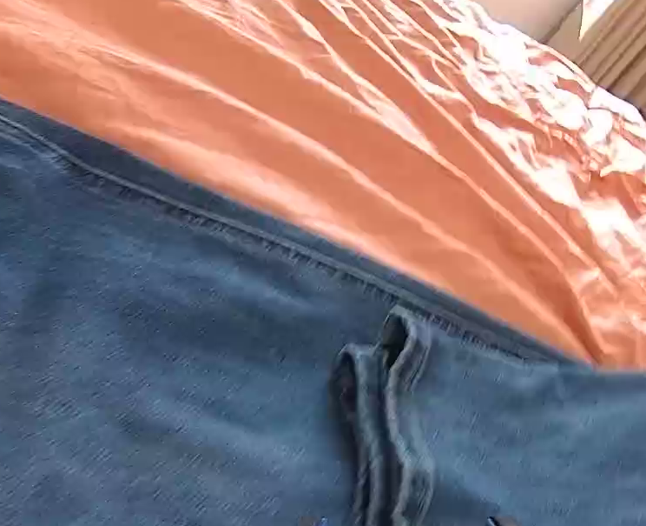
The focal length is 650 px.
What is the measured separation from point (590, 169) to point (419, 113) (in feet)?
0.88

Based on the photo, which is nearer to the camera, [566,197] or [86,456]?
[86,456]

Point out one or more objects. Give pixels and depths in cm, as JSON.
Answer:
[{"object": "orange bed cover", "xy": [255, 53], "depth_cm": 45.4}]

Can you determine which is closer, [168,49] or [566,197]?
[168,49]

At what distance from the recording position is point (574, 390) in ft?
1.12

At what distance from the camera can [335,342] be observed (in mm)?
301

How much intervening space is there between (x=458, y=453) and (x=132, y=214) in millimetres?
182

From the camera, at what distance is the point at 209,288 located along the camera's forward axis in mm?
284

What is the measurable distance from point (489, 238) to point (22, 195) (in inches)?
12.12

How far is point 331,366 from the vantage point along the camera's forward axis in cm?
28.9

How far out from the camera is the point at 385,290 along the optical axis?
1.116 feet

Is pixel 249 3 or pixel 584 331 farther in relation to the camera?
pixel 249 3

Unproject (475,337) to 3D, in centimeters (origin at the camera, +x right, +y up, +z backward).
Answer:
(8.2, -3.9, -34.3)

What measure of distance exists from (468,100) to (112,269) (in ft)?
1.63

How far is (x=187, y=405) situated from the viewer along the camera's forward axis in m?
0.23

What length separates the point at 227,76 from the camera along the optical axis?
0.42 m

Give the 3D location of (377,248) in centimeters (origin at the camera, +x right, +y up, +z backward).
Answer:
(3.1, 0.9, -37.2)

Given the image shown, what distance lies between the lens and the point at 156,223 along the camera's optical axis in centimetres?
29.5
